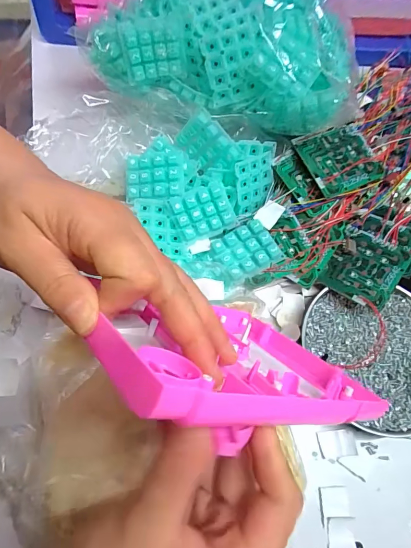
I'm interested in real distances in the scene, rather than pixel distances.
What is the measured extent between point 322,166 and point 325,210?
45 mm

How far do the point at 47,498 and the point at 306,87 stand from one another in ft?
1.258

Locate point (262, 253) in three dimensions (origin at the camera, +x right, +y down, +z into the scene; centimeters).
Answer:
(5.3, -1.9, 33.8)

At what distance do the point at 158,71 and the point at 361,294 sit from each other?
0.934ft

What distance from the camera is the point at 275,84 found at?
0.332 meters

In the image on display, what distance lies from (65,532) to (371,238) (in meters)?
0.339

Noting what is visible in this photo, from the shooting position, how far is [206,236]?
0.354 meters

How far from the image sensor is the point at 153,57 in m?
0.343

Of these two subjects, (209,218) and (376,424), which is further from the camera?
(209,218)

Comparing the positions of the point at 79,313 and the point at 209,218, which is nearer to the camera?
the point at 79,313

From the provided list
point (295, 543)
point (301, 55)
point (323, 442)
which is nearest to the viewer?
point (295, 543)

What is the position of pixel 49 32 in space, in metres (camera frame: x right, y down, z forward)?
(-0.193, -0.299, 0.448)

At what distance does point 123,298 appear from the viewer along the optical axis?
16.2 centimetres

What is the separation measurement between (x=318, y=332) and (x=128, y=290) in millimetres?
223

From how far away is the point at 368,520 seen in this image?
281 mm

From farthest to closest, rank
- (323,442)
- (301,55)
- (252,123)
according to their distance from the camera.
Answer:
(252,123), (301,55), (323,442)

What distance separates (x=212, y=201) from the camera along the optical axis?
1.150 ft

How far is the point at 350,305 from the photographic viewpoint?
344 millimetres

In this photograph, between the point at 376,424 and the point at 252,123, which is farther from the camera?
the point at 252,123

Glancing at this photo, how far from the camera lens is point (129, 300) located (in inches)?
6.41

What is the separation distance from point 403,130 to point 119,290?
1.197 ft

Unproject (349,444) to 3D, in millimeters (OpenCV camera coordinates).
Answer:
(121, 142, 302)

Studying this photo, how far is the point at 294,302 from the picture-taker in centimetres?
34.8
